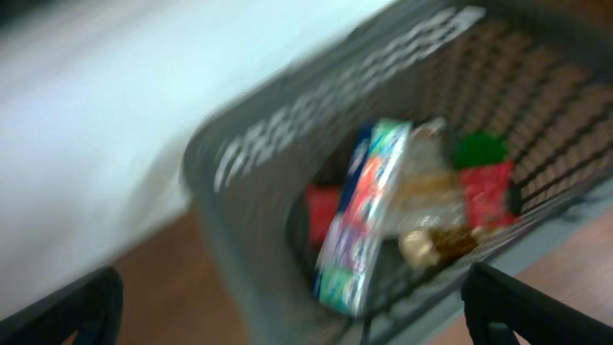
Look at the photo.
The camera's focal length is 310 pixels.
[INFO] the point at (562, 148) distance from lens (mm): 374
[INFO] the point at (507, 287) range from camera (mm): 76
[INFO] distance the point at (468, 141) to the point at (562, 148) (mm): 113
